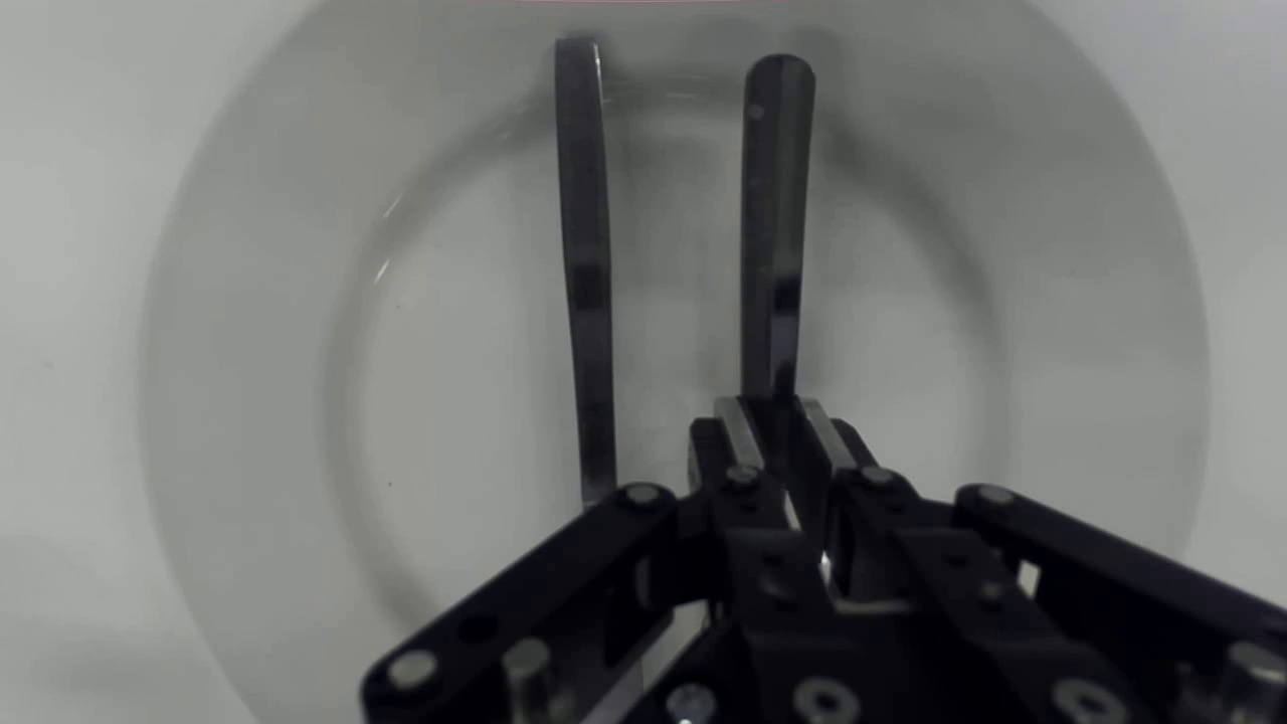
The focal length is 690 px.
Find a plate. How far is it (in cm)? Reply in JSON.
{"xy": [359, 413], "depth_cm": 18.7}
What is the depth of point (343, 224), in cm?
17.4
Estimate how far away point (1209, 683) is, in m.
0.09
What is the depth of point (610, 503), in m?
0.12
